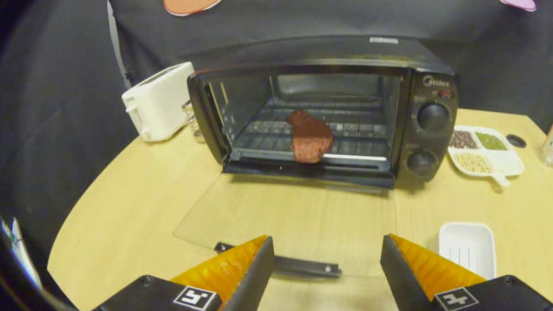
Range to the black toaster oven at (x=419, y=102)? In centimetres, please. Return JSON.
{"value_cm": 21.1}
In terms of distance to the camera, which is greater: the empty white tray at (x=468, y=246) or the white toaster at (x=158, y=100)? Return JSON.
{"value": "white toaster"}
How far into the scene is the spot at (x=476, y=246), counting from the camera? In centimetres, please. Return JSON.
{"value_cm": 17.1}
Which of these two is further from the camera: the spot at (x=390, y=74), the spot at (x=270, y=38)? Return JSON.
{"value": "spot at (x=270, y=38)"}
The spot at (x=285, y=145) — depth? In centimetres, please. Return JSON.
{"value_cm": 36.5}
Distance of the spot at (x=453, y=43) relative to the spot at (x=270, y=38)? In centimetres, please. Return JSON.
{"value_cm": 51.8}
